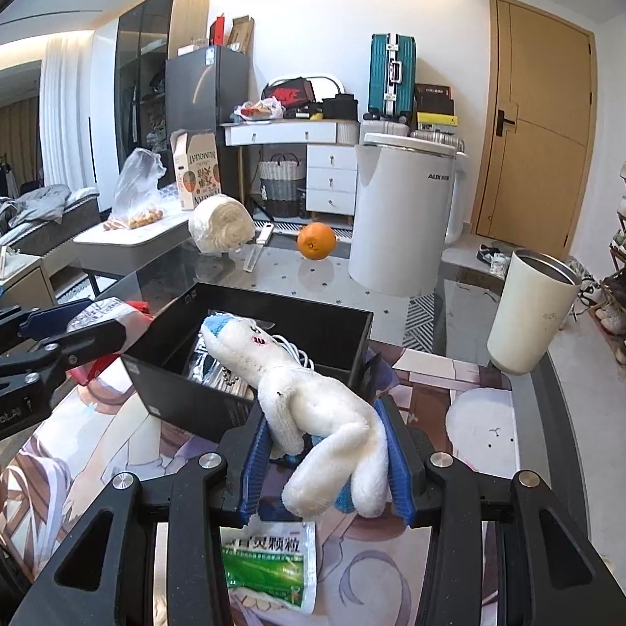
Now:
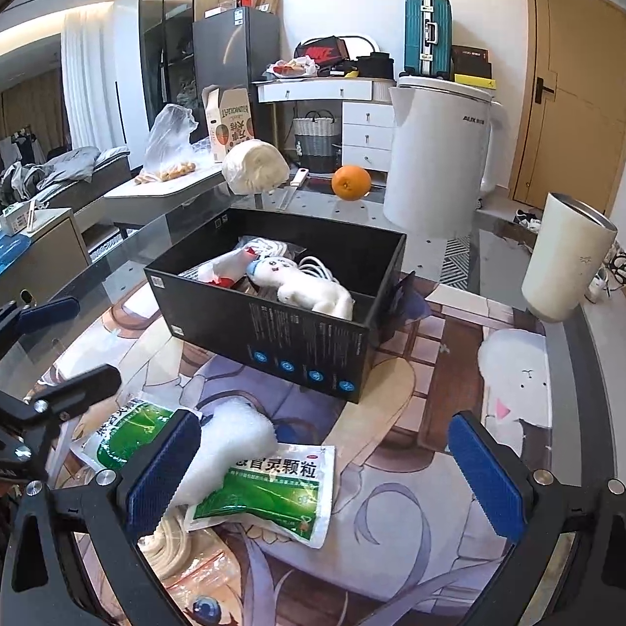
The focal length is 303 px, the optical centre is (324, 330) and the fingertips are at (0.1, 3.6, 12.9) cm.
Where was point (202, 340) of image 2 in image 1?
[178, 421]
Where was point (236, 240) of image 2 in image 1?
[206, 313]
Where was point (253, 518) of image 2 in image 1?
[246, 591]
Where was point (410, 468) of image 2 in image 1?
[386, 535]
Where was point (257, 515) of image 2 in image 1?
[250, 588]
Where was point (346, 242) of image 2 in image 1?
[315, 319]
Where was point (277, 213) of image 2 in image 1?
[246, 289]
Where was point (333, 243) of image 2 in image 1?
[302, 319]
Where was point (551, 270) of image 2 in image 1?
[516, 328]
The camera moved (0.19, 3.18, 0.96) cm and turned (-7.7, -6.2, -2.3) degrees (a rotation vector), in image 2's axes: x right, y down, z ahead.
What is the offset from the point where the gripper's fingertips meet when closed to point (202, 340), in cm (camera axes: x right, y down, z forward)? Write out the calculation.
Same point in image 1: (178, 421)
Lens distortion: too large to triangulate
Estimated depth: about 23.1 cm
Right of the camera: about -10.0 cm
Down from the camera: about 0.8 cm
Offset = (right, down, depth) - fingertips = (-10.0, 0.8, 23.1) - (0.1, 3.6, 12.9) = (-10.1, -2.8, 10.2) cm
Is that point where the fingertips would close? no
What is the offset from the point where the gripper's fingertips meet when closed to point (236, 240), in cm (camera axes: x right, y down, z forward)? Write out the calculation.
Same point in image 1: (206, 313)
Lens distortion: too large to triangulate
Estimated depth: about 29.3 cm
Right of the camera: about -9.1 cm
Down from the camera: about -9.3 cm
Offset = (right, down, depth) - fingertips = (-9.1, -9.3, 29.3) - (0.1, 3.6, 12.9) = (-9.2, -12.9, 16.4) cm
Is that point where the fingertips would close? no
